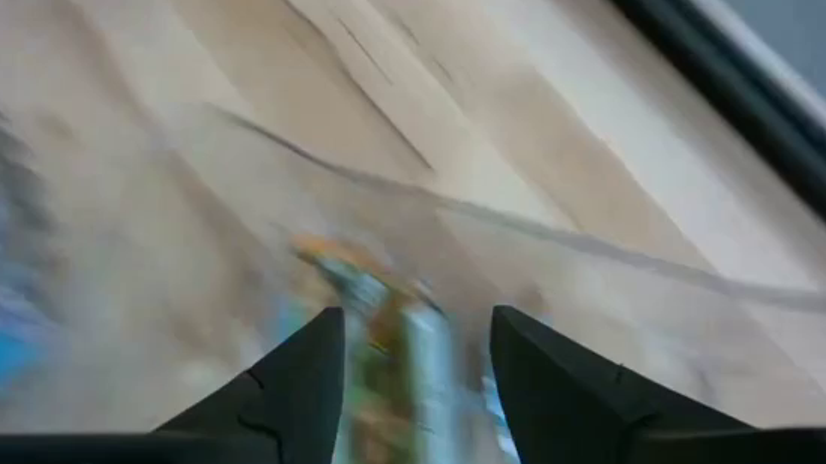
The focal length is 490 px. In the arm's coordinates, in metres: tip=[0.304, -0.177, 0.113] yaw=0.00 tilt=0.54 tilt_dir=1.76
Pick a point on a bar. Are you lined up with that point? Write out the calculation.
Bar: pixel (407, 374)
Spot straight below the gripper: (434, 333)
Offset right in the picture ≈ -0.011 m
Offset up in the picture ≈ -0.018 m
Picture right, in the arm's axes = (cos(yaw), sin(yaw)) = (cos(0.00), sin(0.00)) = (1.000, 0.000)
Picture up, in the arm's axes = (-sin(yaw), cos(yaw)) = (0.000, 1.000)
Move = offset right × picture right + offset up × picture up = -0.011 × (1.000, 0.000) + (-0.018) × (0.000, 1.000) = (-0.011, -0.018) m
New position = tip + move = (0.304, -0.177) + (-0.011, -0.018) = (0.293, -0.195) m
Distance to move = √((-0.011)² + (-0.018)²) = 0.021 m
Lined up (within 0.02 m)? 0.021 ≥ 0.02, so no
